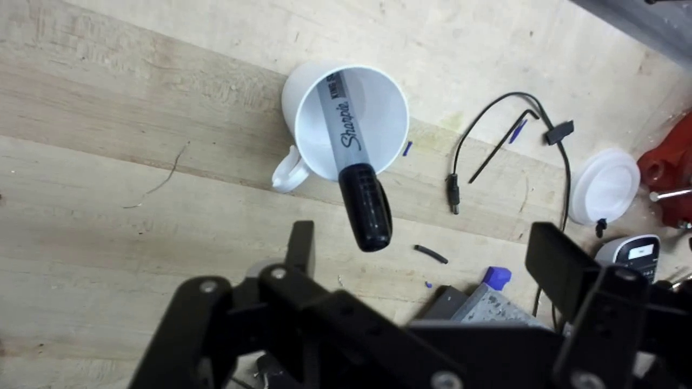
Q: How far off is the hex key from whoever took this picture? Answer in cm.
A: 37.8 centimetres
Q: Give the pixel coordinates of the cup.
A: 392,124
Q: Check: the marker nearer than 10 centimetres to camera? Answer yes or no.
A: No
